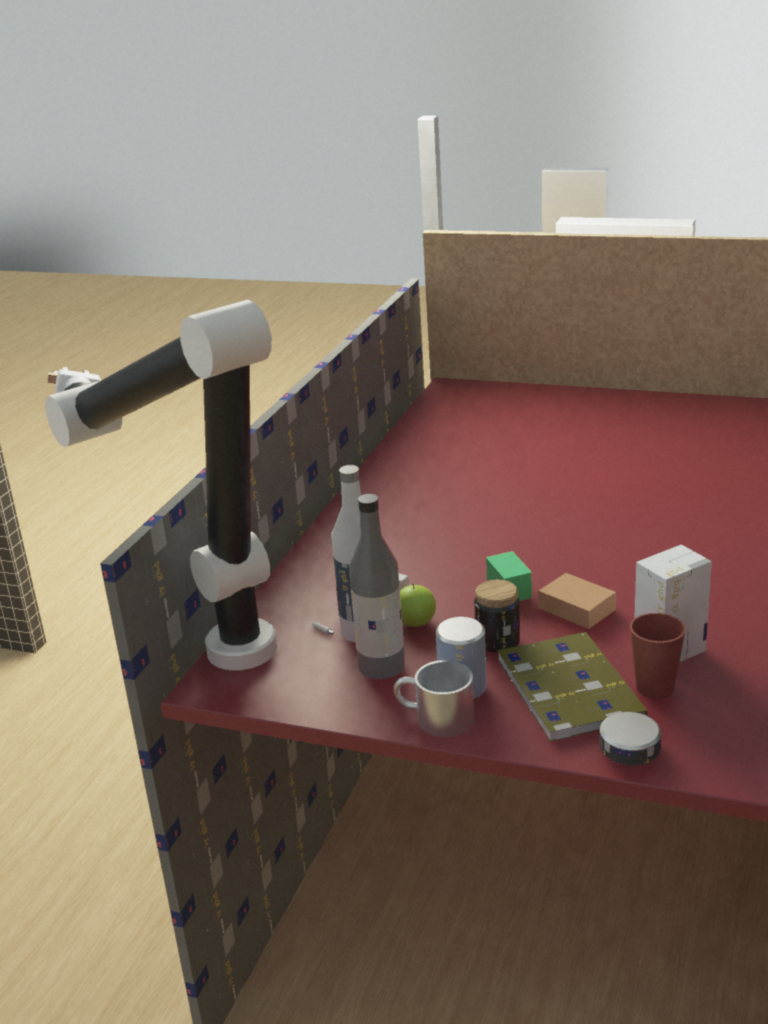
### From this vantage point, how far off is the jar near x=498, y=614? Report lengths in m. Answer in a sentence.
Looking through the camera, the jar near x=498, y=614 is about 1.90 m away.

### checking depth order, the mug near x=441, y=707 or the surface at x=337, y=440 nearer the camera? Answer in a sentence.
Of the mug near x=441, y=707 and the surface at x=337, y=440, the one in front from the camera's view is the mug near x=441, y=707.

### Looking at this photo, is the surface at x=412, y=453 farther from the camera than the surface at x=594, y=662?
yes

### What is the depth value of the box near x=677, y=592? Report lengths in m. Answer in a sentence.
The distance from the camera to the box near x=677, y=592 is 1.82 m.

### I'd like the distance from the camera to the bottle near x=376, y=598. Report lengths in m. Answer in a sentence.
The range from the camera to the bottle near x=376, y=598 is 1.83 m.

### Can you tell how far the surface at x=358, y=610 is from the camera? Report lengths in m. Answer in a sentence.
The distance between the lens and the surface at x=358, y=610 is 1.86 m.

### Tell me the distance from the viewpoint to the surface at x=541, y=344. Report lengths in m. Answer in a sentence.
From the lens, the surface at x=541, y=344 is about 2.93 m away.

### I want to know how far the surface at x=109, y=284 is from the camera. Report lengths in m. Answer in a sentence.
The distance between the lens and the surface at x=109, y=284 is 7.00 m.

